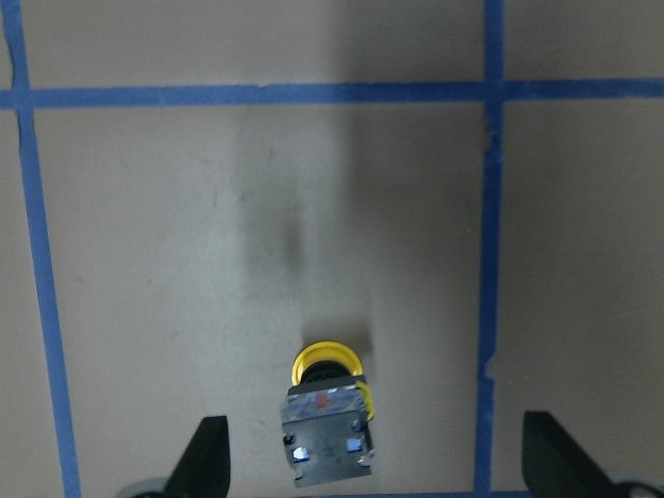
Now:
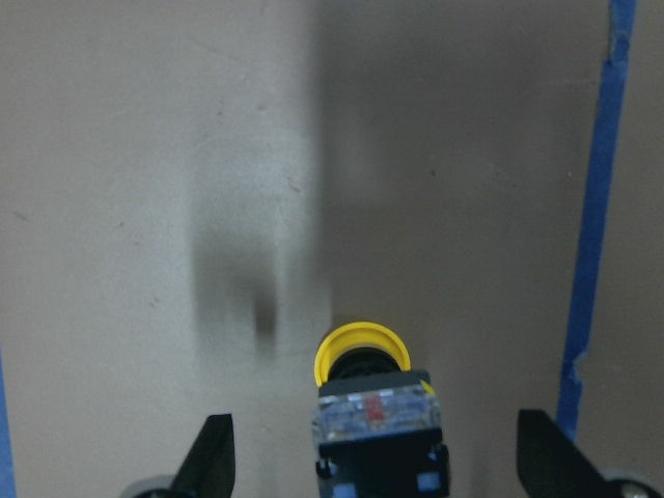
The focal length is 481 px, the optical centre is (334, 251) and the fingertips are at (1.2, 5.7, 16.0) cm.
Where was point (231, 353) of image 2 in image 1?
[231, 368]
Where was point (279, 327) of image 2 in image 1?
[265, 348]
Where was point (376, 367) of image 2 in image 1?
[330, 374]
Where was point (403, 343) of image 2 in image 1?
[355, 355]
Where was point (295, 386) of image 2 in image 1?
[278, 389]
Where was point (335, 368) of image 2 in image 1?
[304, 376]
